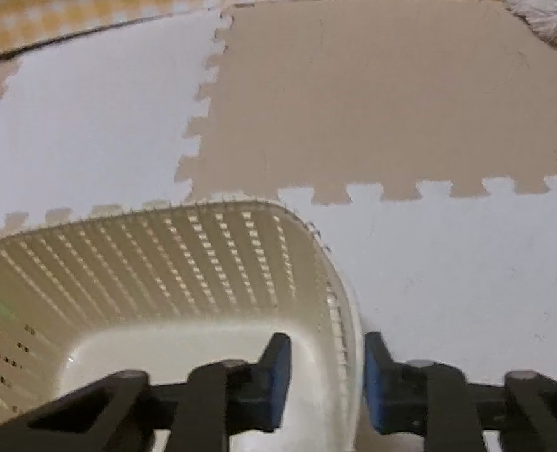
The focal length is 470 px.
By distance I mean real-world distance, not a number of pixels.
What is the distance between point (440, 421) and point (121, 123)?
0.397 metres

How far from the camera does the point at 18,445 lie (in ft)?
0.194

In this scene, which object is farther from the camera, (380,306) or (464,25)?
(464,25)

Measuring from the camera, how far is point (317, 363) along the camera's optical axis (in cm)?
23.5

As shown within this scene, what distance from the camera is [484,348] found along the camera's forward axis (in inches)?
9.40

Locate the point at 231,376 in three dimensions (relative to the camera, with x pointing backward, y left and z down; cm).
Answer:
(-9.4, 1.0, 3.1)

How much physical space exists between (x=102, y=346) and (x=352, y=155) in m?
0.215

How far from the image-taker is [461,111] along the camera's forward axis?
35.0 cm

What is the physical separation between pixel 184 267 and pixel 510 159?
9.45 inches

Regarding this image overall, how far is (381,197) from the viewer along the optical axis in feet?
1.019

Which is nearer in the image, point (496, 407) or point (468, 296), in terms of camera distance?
point (496, 407)

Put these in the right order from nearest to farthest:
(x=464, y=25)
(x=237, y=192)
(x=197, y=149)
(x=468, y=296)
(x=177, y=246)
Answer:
(x=177, y=246)
(x=468, y=296)
(x=237, y=192)
(x=197, y=149)
(x=464, y=25)

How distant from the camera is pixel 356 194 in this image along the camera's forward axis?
316 mm

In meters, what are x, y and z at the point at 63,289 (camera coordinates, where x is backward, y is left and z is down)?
(-0.249, 0.122, 0.036)

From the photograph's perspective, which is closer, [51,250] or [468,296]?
[51,250]

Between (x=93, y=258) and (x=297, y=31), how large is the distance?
328 millimetres

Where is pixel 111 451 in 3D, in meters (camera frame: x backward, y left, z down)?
(-0.065, 0.027, 0.035)

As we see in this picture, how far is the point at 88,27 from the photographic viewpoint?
1.716 ft

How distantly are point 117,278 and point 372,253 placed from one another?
15.1cm

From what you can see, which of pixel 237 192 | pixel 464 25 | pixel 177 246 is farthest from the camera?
pixel 464 25

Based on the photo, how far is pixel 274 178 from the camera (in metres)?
0.336

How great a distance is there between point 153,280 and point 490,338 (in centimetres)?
18.5

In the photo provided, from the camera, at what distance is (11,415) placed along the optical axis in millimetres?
224
